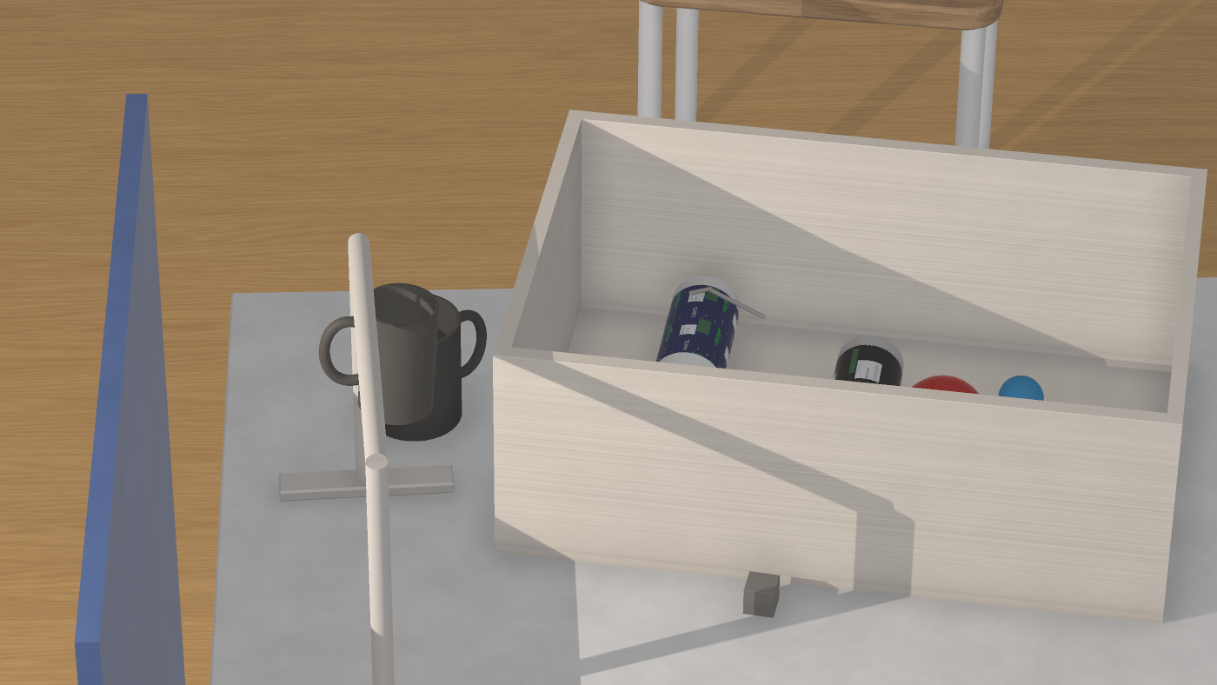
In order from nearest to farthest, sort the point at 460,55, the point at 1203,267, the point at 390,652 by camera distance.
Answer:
the point at 390,652 → the point at 1203,267 → the point at 460,55

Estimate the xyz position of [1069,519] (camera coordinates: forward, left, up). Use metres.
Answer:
(3.906, -0.403, -0.154)

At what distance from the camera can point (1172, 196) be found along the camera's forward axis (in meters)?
4.155

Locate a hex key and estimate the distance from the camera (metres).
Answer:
(728,300), 4.227 metres

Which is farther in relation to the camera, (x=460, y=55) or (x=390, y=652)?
(x=460, y=55)

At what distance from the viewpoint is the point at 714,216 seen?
13.945 ft

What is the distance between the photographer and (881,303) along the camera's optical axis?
427.8 centimetres

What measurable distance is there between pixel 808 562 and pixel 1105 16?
2.216 m

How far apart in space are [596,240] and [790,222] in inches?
7.51

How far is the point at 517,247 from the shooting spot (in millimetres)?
5592

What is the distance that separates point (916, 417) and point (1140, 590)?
26.3cm

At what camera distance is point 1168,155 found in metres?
5.771

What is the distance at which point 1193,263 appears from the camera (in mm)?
4023

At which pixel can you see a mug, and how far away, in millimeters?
(397, 350), 3893 millimeters

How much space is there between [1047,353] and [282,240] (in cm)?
156.4

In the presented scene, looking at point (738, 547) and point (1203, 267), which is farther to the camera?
point (1203, 267)

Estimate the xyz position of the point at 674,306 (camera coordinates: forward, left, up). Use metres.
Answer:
(4.248, -0.062, 0.034)

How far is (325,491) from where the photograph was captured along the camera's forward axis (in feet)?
13.408

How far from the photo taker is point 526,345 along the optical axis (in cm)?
400.2
